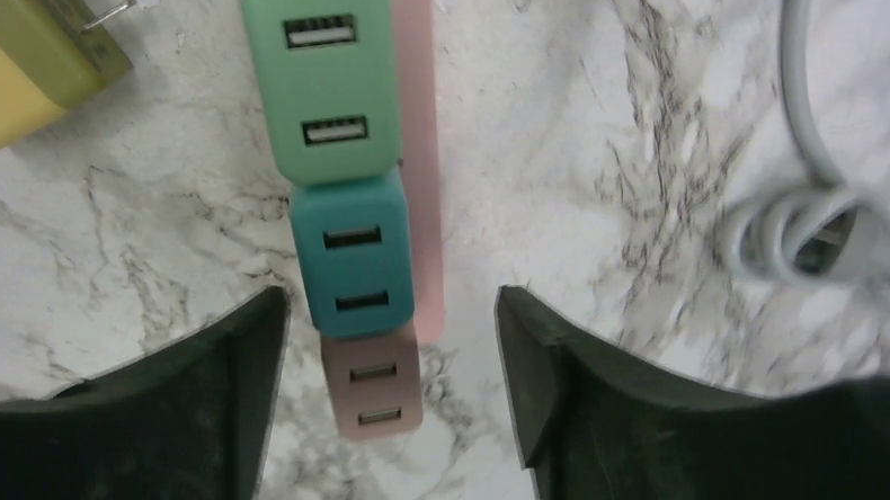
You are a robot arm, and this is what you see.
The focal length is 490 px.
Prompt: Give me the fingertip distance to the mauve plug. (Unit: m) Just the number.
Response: 0.030

